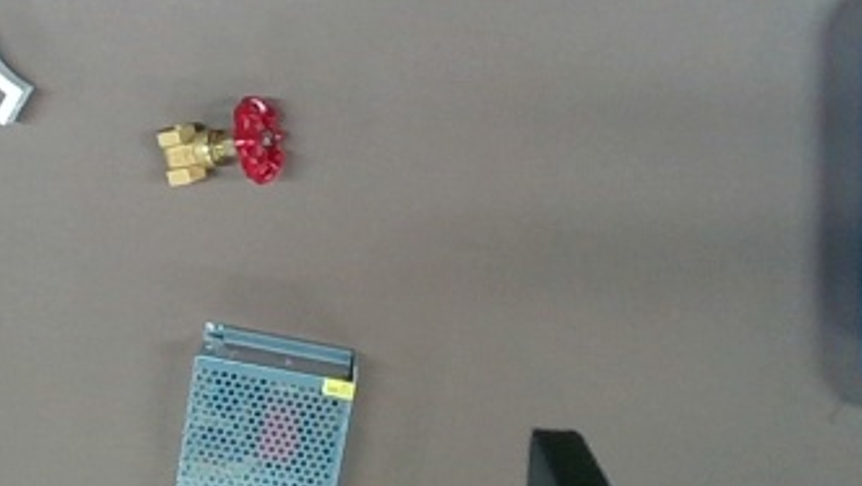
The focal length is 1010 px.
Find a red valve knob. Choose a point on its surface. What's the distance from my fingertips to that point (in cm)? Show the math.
Where the fingertips would meet: pixel (230, 485), depth ≈ 16.4 cm
Red valve knob: pixel (260, 139), depth ≈ 58.8 cm
Forward = object depth − fingertip depth = 58.8 − 16.4 = 42.4 cm
Right of the fingertips ≈ -0.9 cm
Down from the fingertips ≈ -4.2 cm
Distance = √(forward² + right² + down²) = √(42.4² + (-0.9)² + (-4.2)²) = 42.6 cm
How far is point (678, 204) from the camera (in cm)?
61.9
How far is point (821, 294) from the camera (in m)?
0.622
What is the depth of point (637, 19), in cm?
60.4
